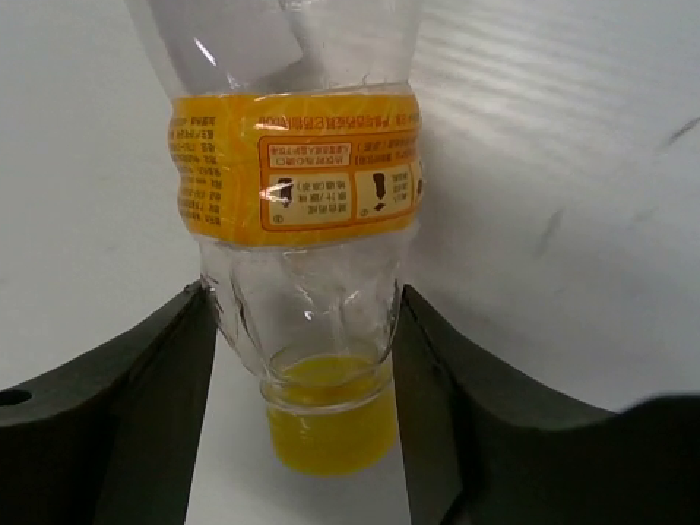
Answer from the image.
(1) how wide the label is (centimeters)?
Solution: 2.8 centimeters
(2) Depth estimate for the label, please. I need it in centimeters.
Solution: 10.7 centimeters
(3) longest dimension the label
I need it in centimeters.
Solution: 5.1 centimeters
